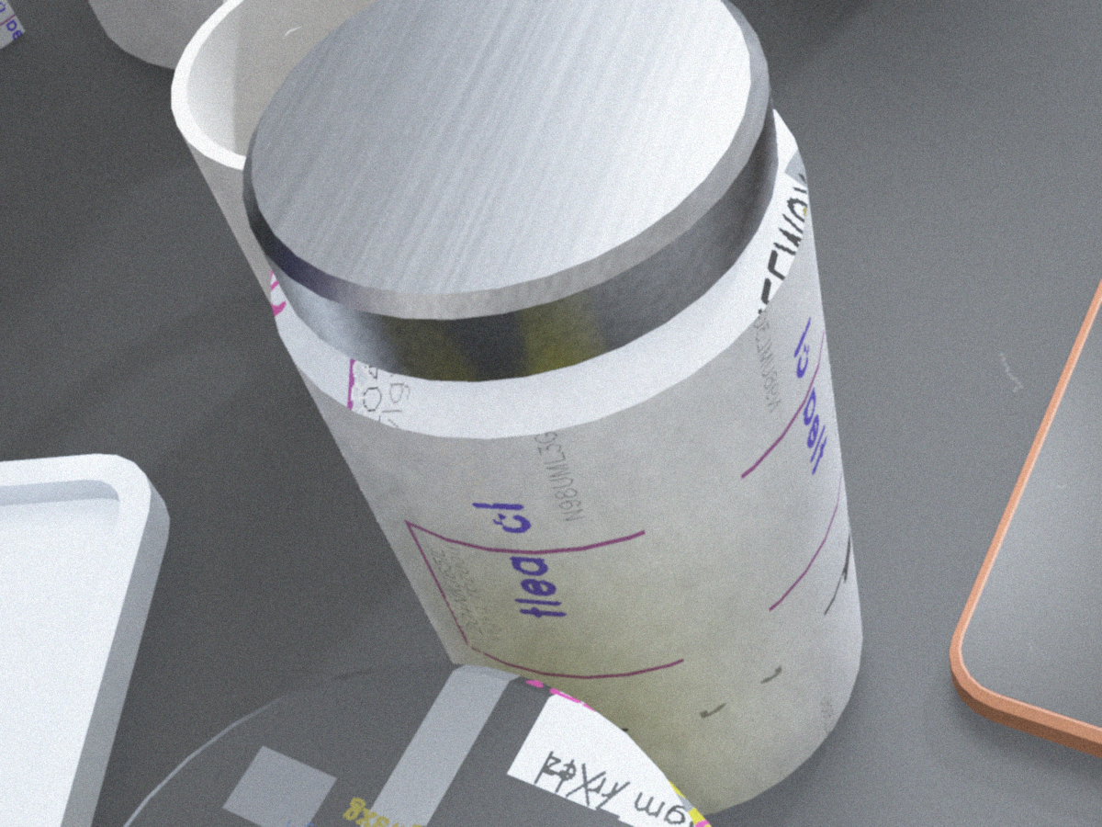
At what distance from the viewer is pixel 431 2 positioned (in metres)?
0.208

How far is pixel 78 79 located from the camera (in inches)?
17.92

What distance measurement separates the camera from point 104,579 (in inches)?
12.61

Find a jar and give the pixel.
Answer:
[579,357]

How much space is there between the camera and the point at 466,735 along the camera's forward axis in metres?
0.182

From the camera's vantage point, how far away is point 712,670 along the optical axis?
231mm

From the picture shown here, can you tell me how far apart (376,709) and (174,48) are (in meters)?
0.294

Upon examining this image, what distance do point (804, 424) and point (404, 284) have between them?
0.212 ft

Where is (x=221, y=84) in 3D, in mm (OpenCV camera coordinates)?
(-66, -65, 311)

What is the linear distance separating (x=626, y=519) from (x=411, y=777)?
43mm

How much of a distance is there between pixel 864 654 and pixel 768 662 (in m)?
0.052

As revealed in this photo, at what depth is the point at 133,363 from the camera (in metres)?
0.374

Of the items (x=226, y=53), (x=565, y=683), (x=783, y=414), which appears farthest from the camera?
(x=226, y=53)

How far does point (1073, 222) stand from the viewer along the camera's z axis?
0.337 metres

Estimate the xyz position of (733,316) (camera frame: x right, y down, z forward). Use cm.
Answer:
(2.2, -1.2, 18.6)

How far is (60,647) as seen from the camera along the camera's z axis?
32.1 cm

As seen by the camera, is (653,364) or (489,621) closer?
(653,364)

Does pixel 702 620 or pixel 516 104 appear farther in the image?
pixel 702 620
